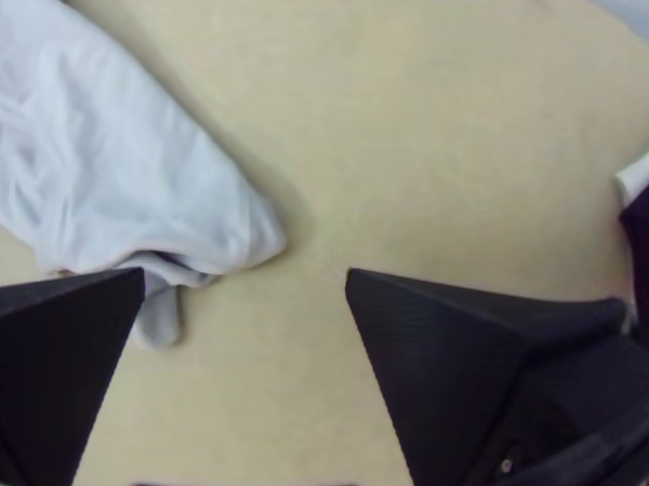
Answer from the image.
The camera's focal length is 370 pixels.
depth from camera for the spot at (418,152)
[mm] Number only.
212
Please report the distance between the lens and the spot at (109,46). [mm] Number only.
199
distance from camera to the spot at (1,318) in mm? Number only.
43
